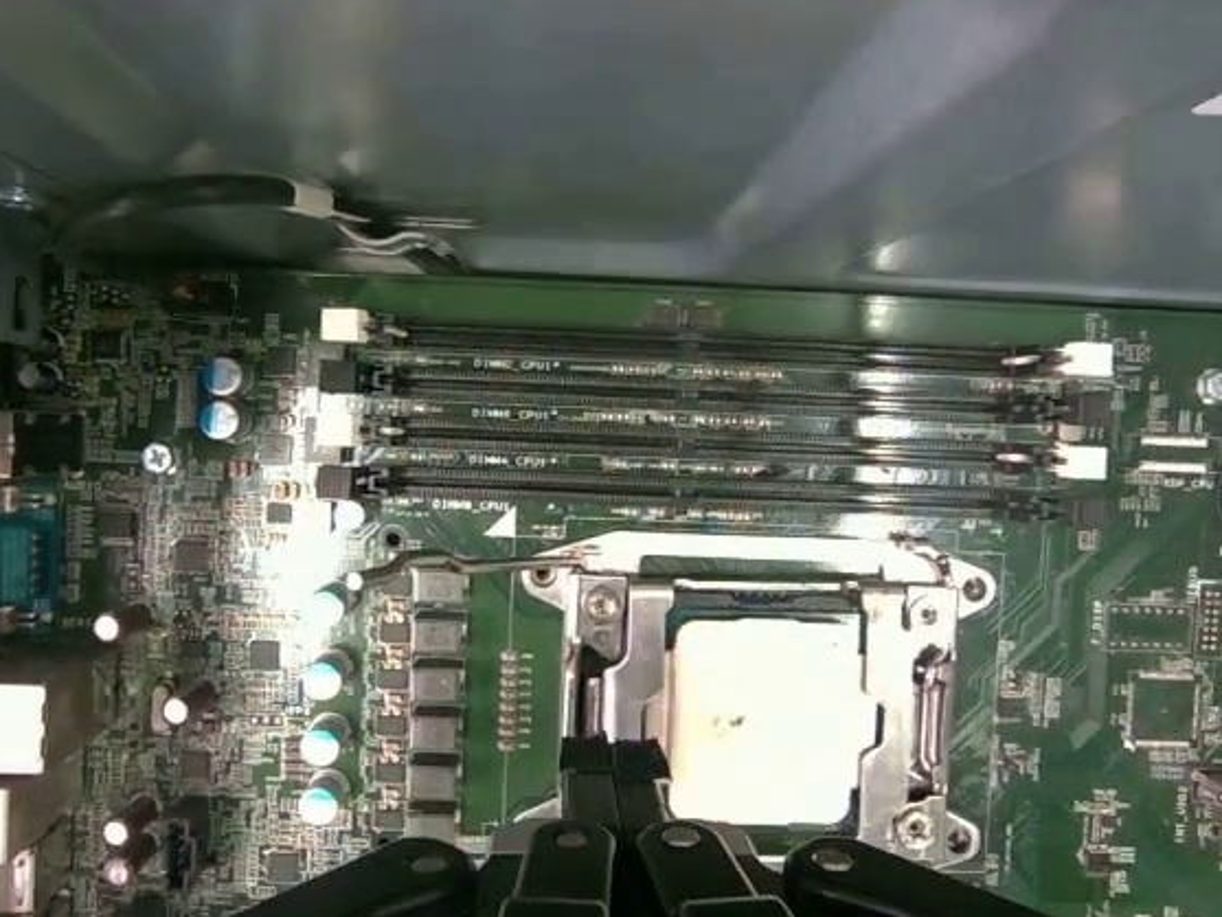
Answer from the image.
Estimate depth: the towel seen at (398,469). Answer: This photo doesn't show any towel.
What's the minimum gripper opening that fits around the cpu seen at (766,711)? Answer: Around 45 mm across.
